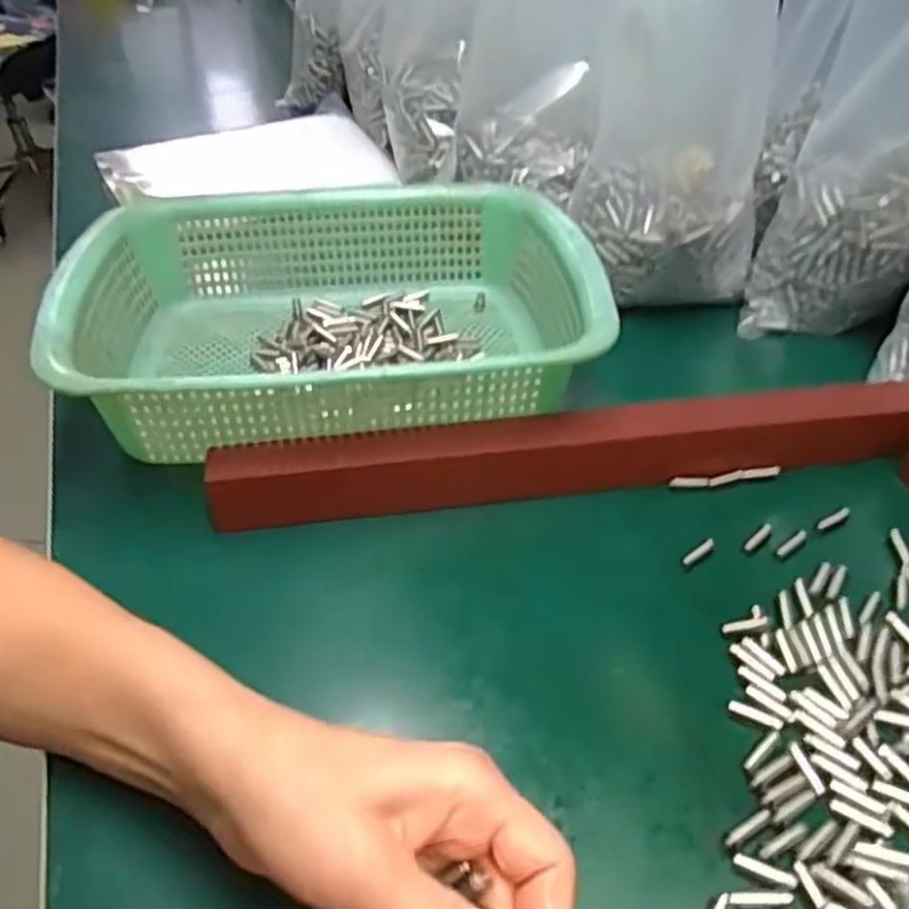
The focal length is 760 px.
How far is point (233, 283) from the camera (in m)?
0.419
